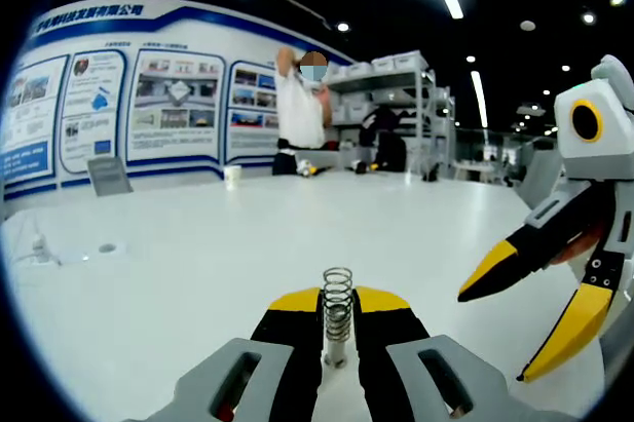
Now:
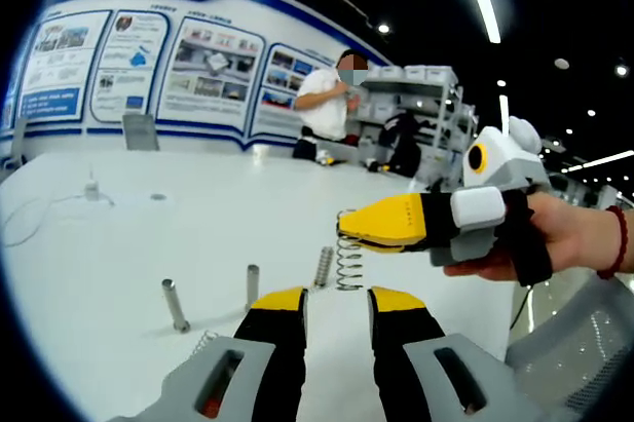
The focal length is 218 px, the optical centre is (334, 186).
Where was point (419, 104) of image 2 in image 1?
[392, 97]
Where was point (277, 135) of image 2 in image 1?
[254, 156]
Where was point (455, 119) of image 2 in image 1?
[433, 104]
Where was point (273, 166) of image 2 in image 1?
[249, 188]
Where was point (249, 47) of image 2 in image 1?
[209, 70]
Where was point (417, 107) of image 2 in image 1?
[390, 100]
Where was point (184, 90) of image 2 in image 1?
[150, 126]
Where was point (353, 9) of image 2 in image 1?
[309, 13]
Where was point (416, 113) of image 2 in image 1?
[391, 107]
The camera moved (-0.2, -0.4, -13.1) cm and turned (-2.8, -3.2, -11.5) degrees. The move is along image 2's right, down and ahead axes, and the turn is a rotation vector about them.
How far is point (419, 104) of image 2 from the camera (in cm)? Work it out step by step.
Match in image 1: (392, 97)
Lens distortion: too large to triangulate
Estimated depth ≈ 341.9 cm
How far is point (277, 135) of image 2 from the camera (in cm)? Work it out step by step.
Match in image 1: (254, 156)
Lens distortion: small
Without the rotation = (254, 156) rotated by (2.8, 3.2, 11.5) degrees = (275, 132)
Disparity in y = 132 - 135 = -3 px, too small to triangulate
Estimated depth ≈ 242.2 cm
